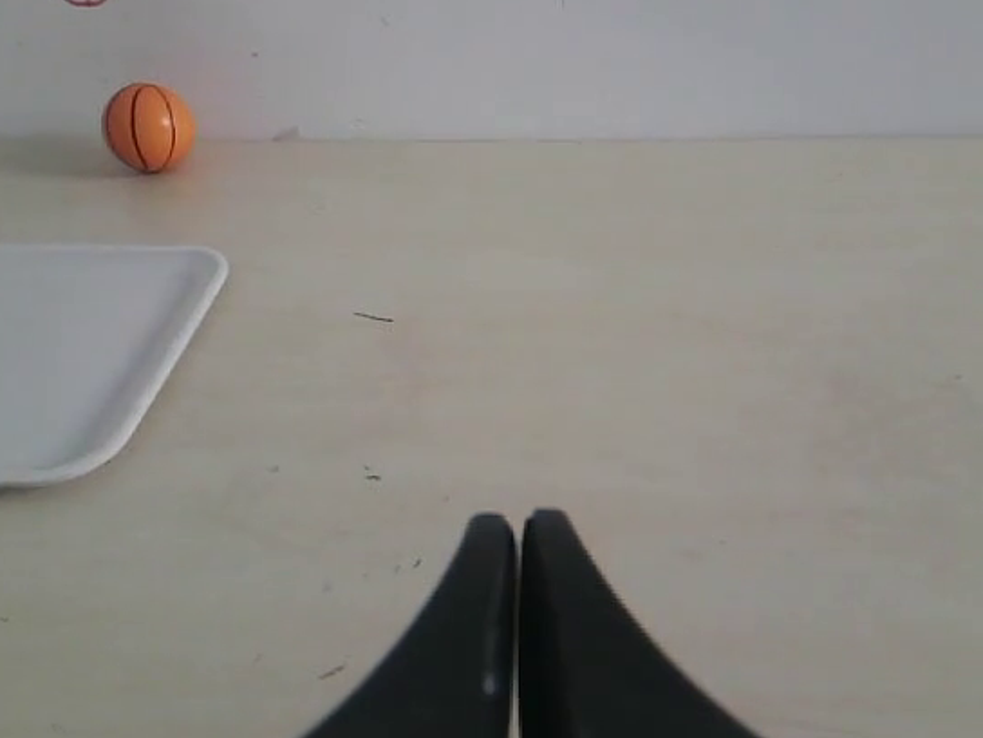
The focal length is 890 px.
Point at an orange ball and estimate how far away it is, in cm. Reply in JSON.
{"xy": [149, 123], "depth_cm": 60.1}
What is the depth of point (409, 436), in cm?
39.8
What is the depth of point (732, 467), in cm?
37.6
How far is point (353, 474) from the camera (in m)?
0.379
